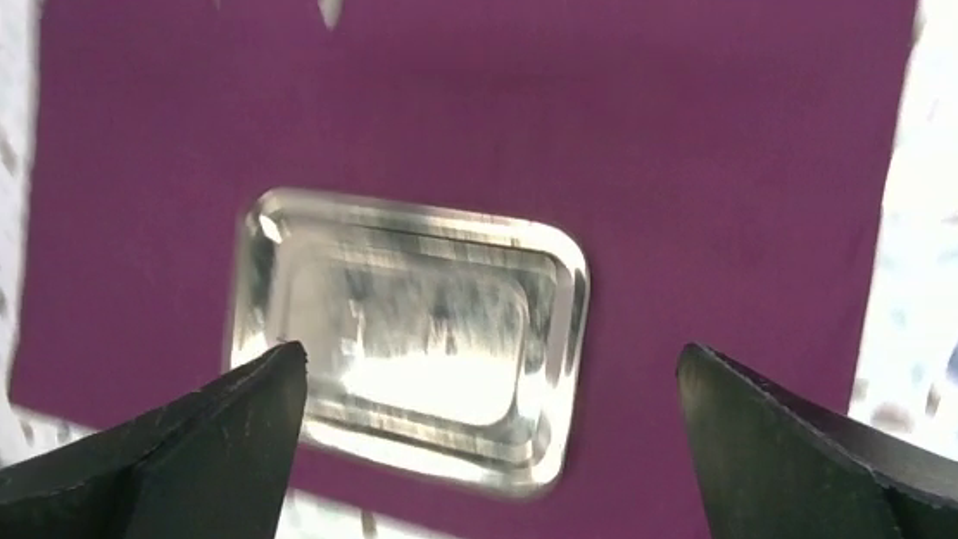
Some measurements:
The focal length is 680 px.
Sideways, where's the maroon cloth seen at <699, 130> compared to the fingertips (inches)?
Right: 4.5 in
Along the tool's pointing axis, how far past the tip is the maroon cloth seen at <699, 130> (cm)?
22.1 cm
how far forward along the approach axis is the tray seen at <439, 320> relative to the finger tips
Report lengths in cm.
17.3 cm
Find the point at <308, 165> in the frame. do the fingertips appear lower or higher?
Lower
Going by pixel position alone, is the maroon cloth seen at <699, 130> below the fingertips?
No
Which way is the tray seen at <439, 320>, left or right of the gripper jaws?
Left
